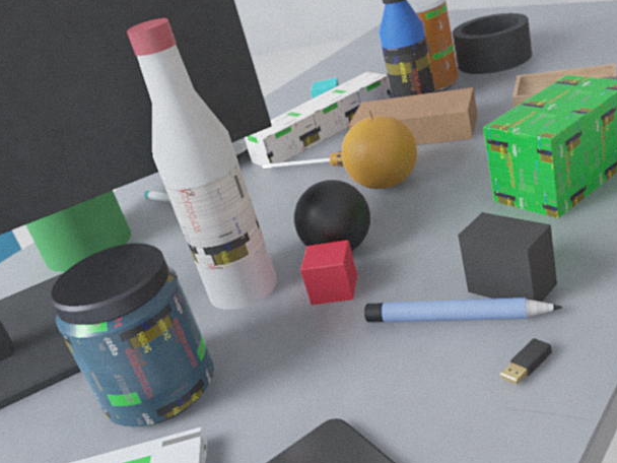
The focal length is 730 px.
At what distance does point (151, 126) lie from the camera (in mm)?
626

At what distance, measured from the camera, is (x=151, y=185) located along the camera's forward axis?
0.90 metres

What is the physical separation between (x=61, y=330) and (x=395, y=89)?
1.699ft

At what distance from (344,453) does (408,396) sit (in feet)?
0.21

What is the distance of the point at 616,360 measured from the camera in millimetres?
448

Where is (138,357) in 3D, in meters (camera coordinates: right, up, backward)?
(-0.110, -0.082, -0.480)

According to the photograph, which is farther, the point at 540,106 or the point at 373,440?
the point at 540,106

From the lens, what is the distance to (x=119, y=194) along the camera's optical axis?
0.90 meters

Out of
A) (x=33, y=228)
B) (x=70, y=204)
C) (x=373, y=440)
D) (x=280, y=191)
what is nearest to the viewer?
(x=373, y=440)

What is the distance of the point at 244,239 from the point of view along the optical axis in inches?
23.21

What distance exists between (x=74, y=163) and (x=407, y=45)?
1.328ft

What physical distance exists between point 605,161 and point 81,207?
0.49 metres

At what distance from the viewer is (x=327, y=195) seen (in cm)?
60.8

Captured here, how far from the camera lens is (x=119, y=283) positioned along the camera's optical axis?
47.8cm

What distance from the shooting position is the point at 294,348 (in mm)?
545

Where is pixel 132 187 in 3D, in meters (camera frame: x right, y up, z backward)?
(-0.214, 0.054, -0.910)

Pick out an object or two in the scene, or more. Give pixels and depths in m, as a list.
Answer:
- cube [329, 272]: 0.569 m
- plug [527, 360]: 0.457 m
- box [316, 120]: 0.870 m
